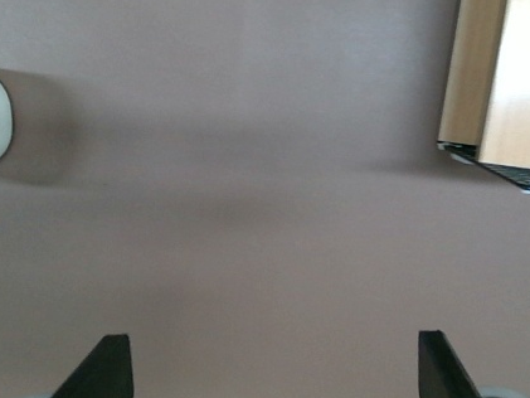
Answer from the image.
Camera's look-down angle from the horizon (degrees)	74
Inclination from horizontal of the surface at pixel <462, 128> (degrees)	31
